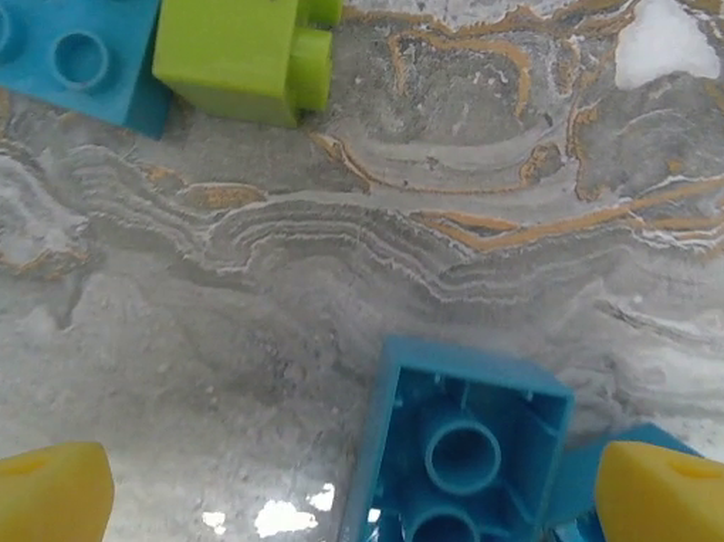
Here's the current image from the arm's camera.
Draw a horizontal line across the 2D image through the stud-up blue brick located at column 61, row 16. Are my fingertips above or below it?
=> below
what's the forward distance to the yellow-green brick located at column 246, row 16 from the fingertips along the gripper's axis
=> 18 mm
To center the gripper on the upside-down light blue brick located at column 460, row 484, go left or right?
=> right
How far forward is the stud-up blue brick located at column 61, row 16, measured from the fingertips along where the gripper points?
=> 30 mm
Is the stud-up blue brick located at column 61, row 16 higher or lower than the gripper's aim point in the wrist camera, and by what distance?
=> up 69 mm
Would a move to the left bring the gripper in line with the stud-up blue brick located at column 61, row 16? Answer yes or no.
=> yes
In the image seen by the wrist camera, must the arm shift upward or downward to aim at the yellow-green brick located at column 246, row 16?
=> up
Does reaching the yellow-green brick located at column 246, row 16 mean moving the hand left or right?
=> left
